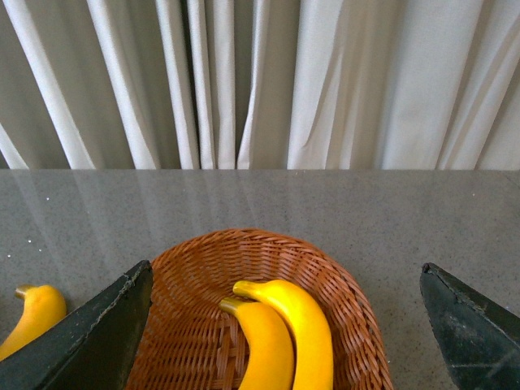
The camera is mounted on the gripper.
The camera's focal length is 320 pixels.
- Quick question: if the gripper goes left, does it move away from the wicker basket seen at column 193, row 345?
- No
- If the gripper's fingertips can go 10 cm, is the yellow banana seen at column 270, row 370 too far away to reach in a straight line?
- Yes
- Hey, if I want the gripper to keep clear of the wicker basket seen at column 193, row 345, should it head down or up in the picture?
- Up
